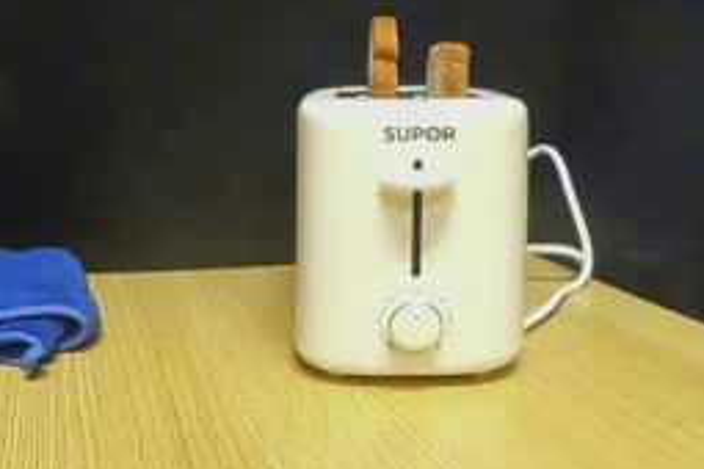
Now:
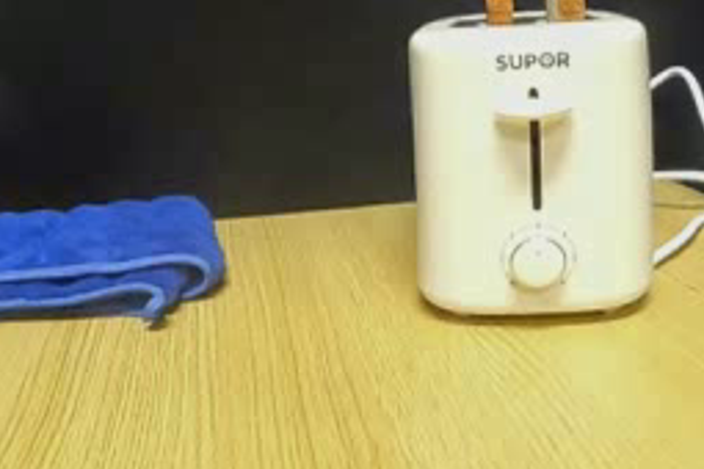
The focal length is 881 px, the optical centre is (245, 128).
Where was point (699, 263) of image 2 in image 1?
[564, 332]
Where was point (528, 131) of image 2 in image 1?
[411, 200]
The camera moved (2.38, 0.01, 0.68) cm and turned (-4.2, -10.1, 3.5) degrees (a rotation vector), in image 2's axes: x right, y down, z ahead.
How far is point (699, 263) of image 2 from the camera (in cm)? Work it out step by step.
In image 1: (564, 332)
Lens distortion: too large to triangulate
Depth ≈ 49.5 cm
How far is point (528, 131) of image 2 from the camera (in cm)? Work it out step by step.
In image 1: (411, 200)
Lens distortion: too large to triangulate
Depth ≈ 42.3 cm
